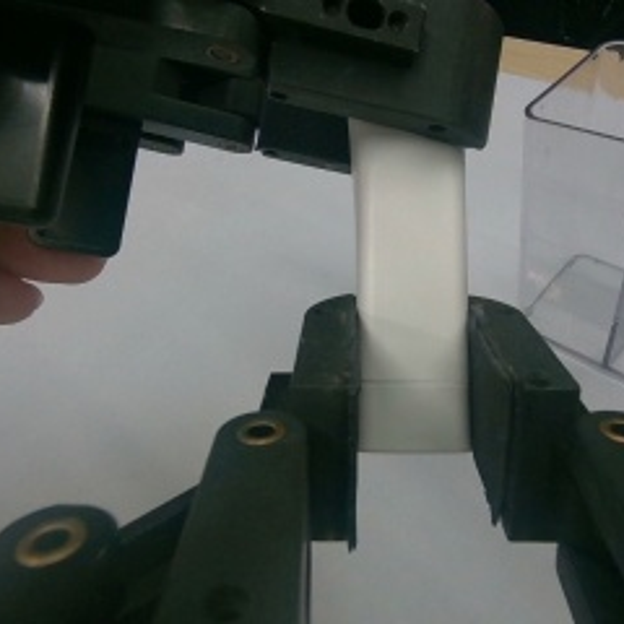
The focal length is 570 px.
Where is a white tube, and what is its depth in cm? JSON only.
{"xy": [406, 167], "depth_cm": 8.8}
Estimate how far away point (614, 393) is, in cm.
21.7
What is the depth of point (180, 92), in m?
0.119
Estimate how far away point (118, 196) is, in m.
0.121
